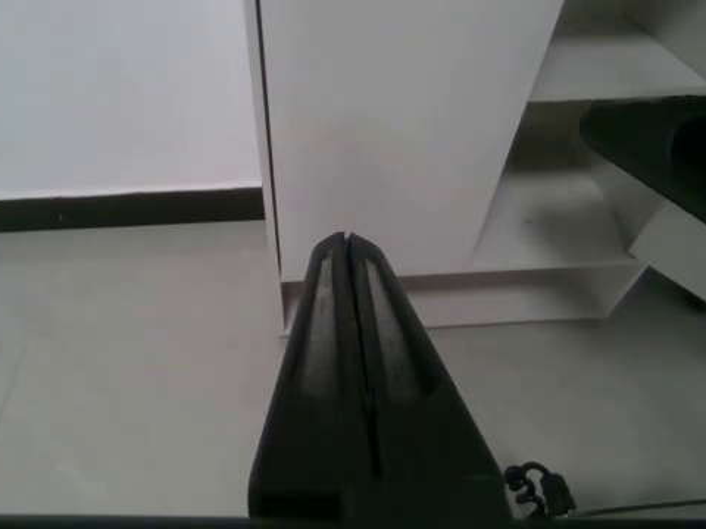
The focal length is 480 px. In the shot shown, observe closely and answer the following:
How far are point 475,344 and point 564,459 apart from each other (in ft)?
0.67

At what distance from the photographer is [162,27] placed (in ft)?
2.17

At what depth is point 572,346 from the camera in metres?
0.82

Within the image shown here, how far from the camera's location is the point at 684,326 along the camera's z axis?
867mm

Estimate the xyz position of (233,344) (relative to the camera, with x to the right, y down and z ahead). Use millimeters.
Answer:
(-195, 129, 754)

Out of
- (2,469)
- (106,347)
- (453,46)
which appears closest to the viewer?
(453,46)

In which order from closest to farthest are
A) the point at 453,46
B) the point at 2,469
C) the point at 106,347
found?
1. the point at 453,46
2. the point at 2,469
3. the point at 106,347

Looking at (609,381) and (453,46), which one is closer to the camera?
(453,46)

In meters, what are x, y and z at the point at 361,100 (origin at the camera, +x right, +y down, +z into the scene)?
(0.006, -0.163, 0.480)

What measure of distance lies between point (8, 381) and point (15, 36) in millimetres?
510

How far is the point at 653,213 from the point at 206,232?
715 mm

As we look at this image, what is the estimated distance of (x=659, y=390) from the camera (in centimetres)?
79.0

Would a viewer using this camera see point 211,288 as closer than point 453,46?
No

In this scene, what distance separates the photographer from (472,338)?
32.15 inches

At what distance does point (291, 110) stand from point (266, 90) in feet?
0.11

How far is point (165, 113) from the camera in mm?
750

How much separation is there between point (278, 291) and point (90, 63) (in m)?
0.44

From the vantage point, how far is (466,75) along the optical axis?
0.48 m

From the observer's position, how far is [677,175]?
1.325 feet

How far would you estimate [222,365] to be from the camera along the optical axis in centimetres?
73.1

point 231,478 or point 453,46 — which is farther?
point 231,478

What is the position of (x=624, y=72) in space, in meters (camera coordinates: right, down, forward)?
(0.333, -0.238, 0.628)

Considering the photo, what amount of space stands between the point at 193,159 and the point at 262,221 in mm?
173
